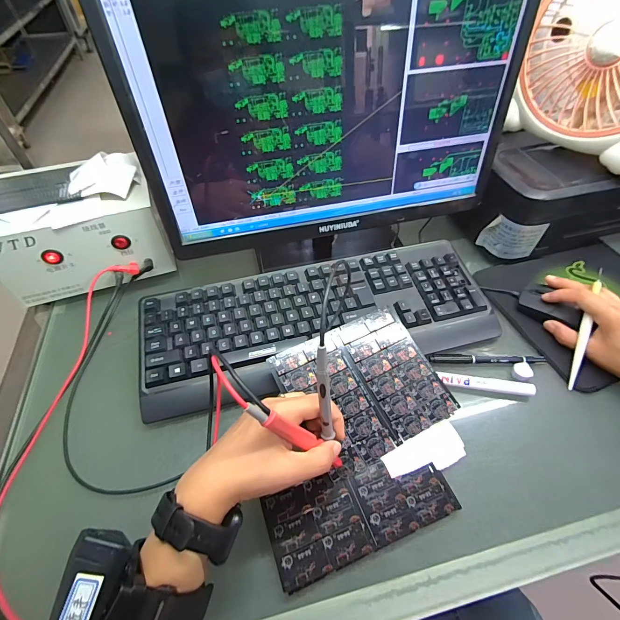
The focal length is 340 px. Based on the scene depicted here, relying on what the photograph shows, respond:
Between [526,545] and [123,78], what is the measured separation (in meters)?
0.566

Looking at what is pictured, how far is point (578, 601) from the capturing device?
48.1 centimetres

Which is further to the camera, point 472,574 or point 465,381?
point 465,381

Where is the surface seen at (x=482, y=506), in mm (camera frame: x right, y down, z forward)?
(165, 188, 330)

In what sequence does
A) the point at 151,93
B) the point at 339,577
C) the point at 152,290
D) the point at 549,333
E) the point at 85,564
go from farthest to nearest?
the point at 152,290, the point at 549,333, the point at 151,93, the point at 339,577, the point at 85,564

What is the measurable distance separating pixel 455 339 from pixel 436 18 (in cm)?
34.9

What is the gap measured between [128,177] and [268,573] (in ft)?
1.532

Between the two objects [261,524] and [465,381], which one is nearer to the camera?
[261,524]

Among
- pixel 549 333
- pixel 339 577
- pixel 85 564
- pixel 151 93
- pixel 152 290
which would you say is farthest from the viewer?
pixel 152 290

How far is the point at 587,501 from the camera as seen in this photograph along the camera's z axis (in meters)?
0.335

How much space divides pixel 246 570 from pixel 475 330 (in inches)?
14.48

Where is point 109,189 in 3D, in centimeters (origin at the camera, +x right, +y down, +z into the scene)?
(-25.2, -15.1, 43.3)

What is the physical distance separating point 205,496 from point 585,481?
0.367 meters

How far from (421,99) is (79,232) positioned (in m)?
0.437

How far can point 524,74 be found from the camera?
0.475 metres

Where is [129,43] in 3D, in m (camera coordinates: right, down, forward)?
(-0.162, -0.240, 0.309)

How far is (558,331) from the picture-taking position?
433 millimetres

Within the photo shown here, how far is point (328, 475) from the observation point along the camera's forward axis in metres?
0.332

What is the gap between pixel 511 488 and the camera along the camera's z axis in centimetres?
33.9

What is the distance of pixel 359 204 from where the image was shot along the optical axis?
0.469 metres

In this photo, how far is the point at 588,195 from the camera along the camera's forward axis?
1.514ft

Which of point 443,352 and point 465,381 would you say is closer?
point 465,381

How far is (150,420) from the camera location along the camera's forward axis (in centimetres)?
37.1
